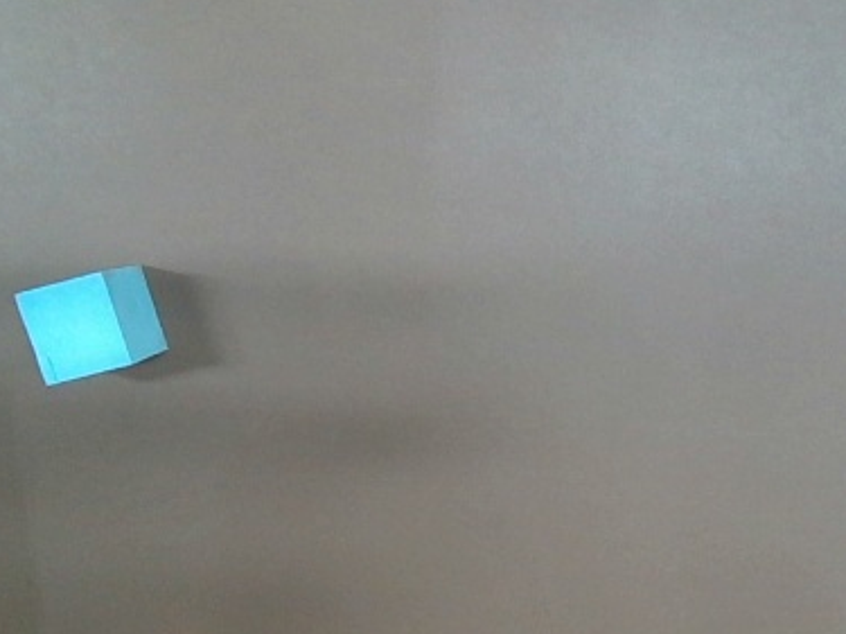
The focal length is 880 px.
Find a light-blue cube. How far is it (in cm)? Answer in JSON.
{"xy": [91, 326], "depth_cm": 54.5}
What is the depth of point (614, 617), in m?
0.640
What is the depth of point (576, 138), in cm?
57.5
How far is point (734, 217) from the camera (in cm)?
58.2
